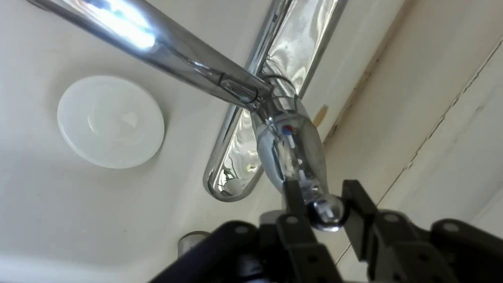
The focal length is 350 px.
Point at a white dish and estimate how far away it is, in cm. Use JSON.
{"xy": [111, 121], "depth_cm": 48.3}
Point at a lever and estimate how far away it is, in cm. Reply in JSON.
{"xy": [291, 146], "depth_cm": 23.4}
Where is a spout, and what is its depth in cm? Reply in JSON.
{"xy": [155, 43], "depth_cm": 18.4}
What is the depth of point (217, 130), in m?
0.34
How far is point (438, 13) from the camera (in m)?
0.28
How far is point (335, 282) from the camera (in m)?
0.09
